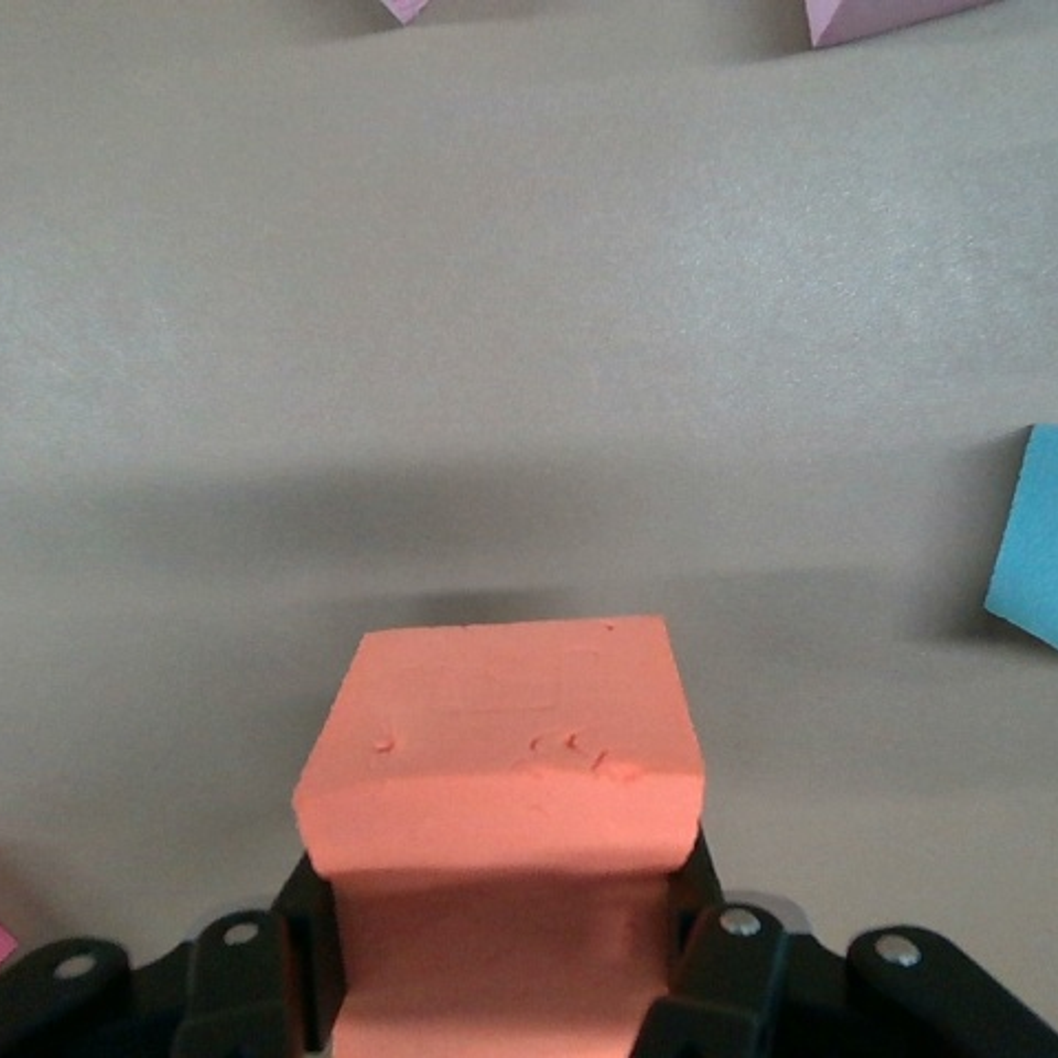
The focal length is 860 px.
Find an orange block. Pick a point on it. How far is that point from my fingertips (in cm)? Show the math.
Where the fingertips would meet: at (512, 843), depth ≈ 16.4 cm
Orange block: at (499, 794), depth ≈ 12.5 cm
Forward = object depth - fingertip depth = 12.5 - 16.4 = -3.9 cm
Right of the fingertips ≈ 0.1 cm
Down from the fingertips ≈ -2.1 cm
Straight-line distance = sqrt(forward^2 + right^2 + down^2) = sqrt((-3.9)^2 + 0.1^2 + (-2.1)^2) = 4.4 cm
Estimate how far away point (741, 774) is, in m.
0.277
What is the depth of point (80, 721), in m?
0.287
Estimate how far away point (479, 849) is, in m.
0.127
